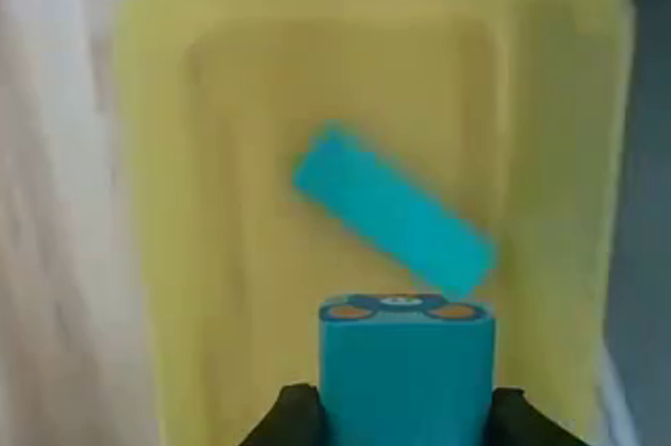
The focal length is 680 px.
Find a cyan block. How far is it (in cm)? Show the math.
Position in the image: (349, 178)
Endpoints: (310, 151), (483, 278)
Span in the image = sqrt((483 - 310)**2 + (278 - 151)**2) = 215 px
Actual span ~ 7.7 cm
Distance from the camera = focal length * actual span / span in the image = 680 * 7.7 / 215 = 24.4 cm
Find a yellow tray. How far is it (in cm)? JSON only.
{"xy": [459, 55], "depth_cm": 23.4}
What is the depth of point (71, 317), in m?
0.241
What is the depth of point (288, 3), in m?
0.220
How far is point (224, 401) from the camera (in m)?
0.260
